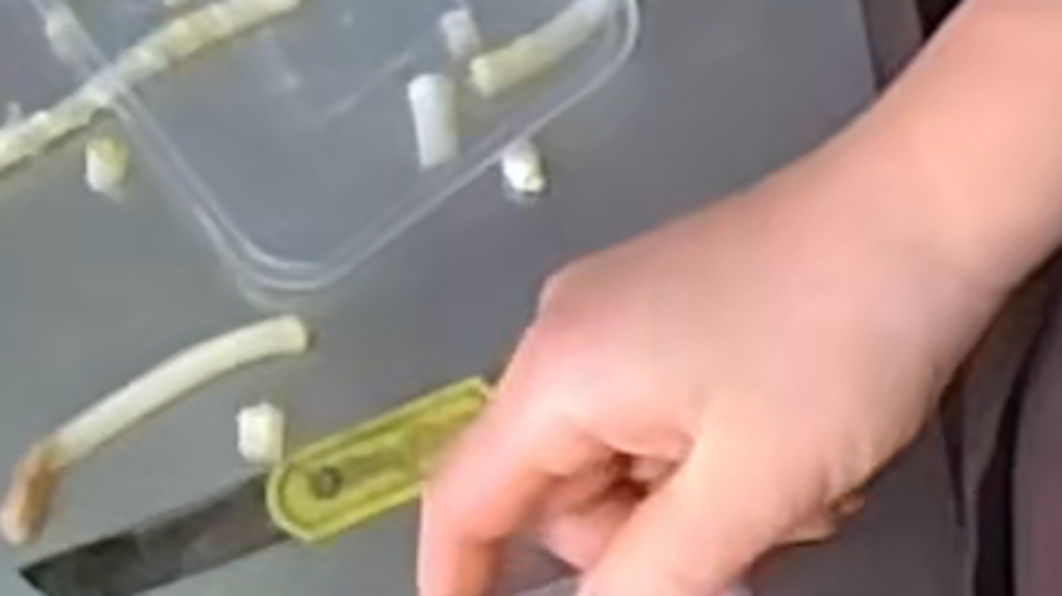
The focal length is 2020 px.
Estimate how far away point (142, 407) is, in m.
0.450
